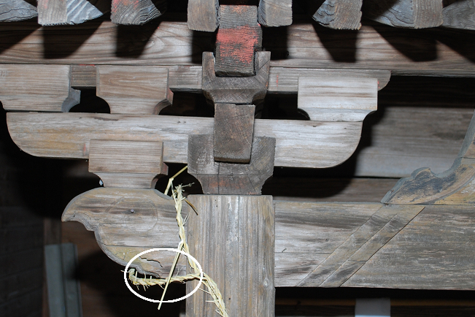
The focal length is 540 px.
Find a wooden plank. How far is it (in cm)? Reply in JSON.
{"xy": [177, 136], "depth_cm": 113.7}
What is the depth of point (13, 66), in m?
1.156
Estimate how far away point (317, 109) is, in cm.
113.2
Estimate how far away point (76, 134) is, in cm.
113.6
